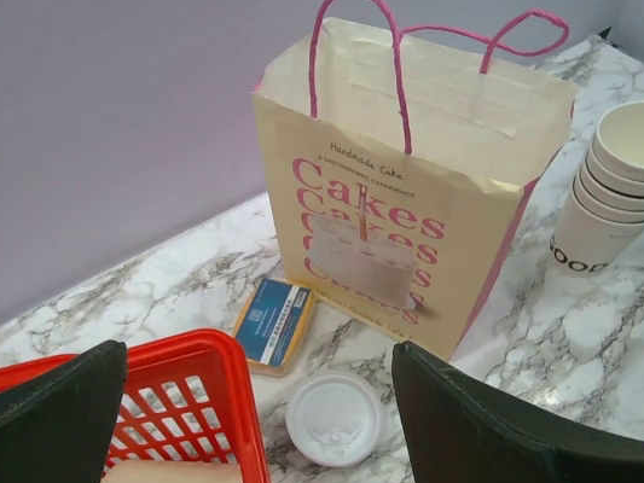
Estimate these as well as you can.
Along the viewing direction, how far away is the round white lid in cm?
45.7cm
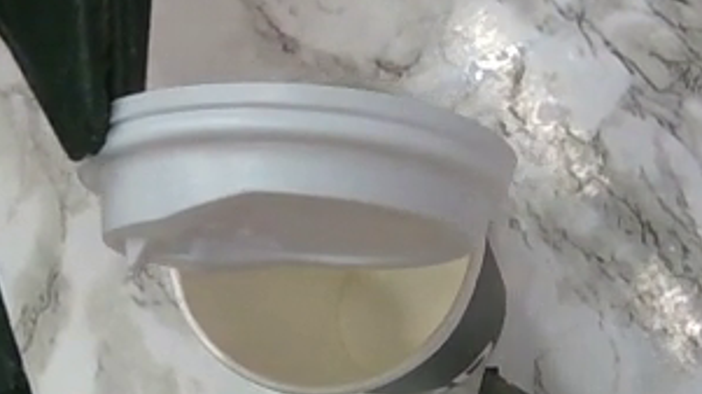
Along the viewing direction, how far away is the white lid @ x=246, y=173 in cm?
15.6cm
